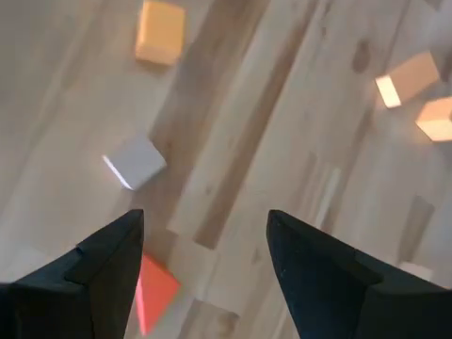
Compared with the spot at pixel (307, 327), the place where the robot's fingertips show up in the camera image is higher.
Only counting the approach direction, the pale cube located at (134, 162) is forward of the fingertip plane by 88 millimetres.
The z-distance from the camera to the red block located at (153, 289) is 201 millimetres.
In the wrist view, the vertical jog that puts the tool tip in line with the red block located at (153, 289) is 86 millimetres down.
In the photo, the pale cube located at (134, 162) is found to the left of the gripper.
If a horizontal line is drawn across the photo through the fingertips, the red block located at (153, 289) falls below it.
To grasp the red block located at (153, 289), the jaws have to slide left.
